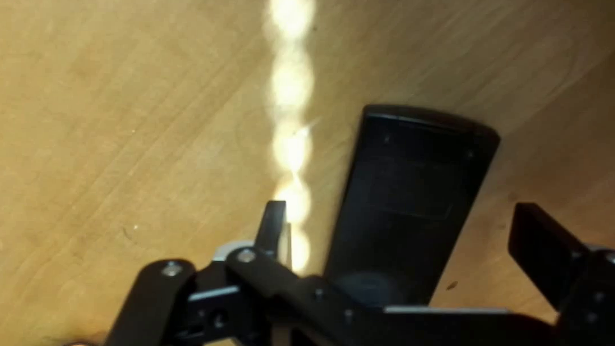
Operator: Find the distance between the surface at (439, 99) and the camera. Use metres. Just the number.
Robot: 0.154
Operator: The surface at (528, 121) is how far from the camera? Use metres. Just the number.
Robot: 0.157
Operator: Does the surface at (251, 271) or the surface at (427, 65) sit farther from the camera?
Robot: surface at (427, 65)
Operator: How distant is the surface at (427, 65) from the black remote near (406, 205)? Use metres. Just the number.
Robot: 0.055
Operator: how far apart the surface at (439, 99) and the surface at (528, 121)
Use metres. Just the number.
Robot: 0.036
Operator: 0.3m — is the black remote near (406, 205) closer than that to the camera? (Y/N)
Robot: Y
Operator: Between the surface at (222, 307) and the surface at (116, 256), which is at greater depth?
Robot: surface at (116, 256)
Operator: Can you measure the surface at (251, 271) to the surface at (116, 256)? Use metres. Just the number.
Robot: 0.115
